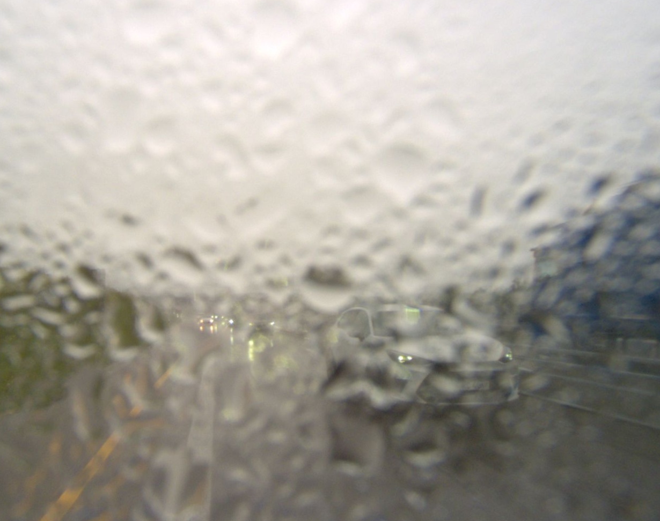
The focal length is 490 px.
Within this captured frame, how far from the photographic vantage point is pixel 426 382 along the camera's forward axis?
309 inches

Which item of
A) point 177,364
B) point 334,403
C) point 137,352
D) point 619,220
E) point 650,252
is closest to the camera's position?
point 334,403

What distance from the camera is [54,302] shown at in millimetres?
18847

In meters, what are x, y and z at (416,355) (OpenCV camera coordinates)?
(1.21, 1.48, 7.94)

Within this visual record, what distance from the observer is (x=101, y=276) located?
19446 mm

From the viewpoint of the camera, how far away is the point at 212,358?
1621 cm

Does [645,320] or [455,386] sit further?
[645,320]

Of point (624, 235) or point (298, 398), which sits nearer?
point (298, 398)

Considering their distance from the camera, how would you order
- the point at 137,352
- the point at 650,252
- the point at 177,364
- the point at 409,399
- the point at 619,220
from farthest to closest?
the point at 137,352
the point at 177,364
the point at 619,220
the point at 650,252
the point at 409,399

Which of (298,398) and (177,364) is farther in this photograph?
(177,364)

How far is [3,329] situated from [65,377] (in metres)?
26.1

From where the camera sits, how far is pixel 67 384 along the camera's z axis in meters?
10.6

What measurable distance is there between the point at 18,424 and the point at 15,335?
26.0 metres

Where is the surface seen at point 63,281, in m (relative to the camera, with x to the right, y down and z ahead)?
(-29.91, 2.07, 49.43)

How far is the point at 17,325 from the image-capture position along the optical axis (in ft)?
106

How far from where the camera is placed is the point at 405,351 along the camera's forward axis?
8.08m

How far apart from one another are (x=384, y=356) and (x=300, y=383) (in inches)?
132

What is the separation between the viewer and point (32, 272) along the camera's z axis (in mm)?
45329

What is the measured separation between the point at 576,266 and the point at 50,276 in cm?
4949

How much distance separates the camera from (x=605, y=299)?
12.8m

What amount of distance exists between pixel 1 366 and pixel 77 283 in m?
42.5

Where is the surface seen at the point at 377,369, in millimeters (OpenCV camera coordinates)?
(639, 1715, 7870)

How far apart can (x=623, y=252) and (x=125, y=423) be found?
11017mm
